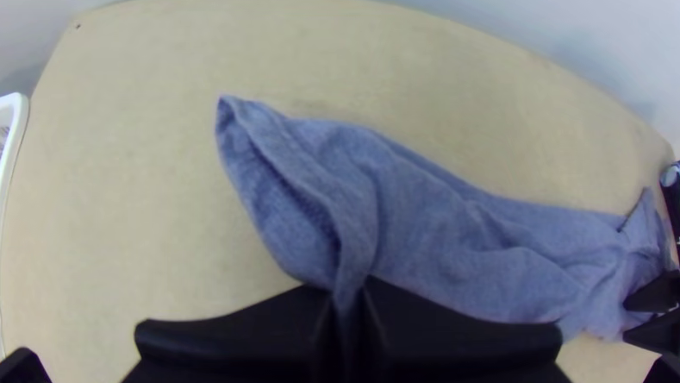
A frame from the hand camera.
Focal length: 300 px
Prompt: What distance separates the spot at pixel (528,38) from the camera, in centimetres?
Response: 31.5

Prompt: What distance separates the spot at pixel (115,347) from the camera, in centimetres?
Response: 14.3

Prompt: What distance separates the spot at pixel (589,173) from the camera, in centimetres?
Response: 25.8

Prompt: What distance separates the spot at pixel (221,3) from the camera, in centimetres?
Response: 23.7

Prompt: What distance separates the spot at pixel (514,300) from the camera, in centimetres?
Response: 18.5

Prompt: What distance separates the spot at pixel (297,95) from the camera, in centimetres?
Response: 21.8

